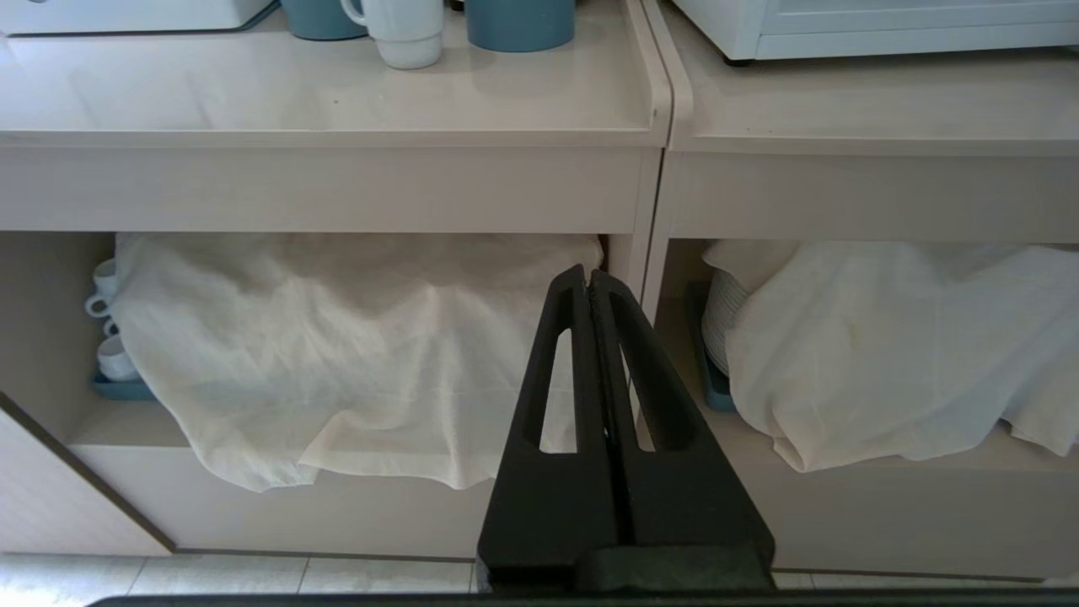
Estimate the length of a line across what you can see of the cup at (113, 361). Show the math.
Real size ≈ 6.8 cm
Endpoints: (103, 341), (124, 381)
Size in the image = √((124 - 103)² + (381 - 341)²) = 45 px
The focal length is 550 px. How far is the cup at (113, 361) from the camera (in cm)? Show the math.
Distance = focal length · real size / size in the image = 550 · 6.8 / 45 = 83.1 cm
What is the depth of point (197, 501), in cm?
91.3
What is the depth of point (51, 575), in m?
1.064
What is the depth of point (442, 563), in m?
1.061
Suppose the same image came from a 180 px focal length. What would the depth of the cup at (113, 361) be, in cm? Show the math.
Distance = focal length · real size / size in the image = 180 · 6.8 / 45 = 27.2 cm
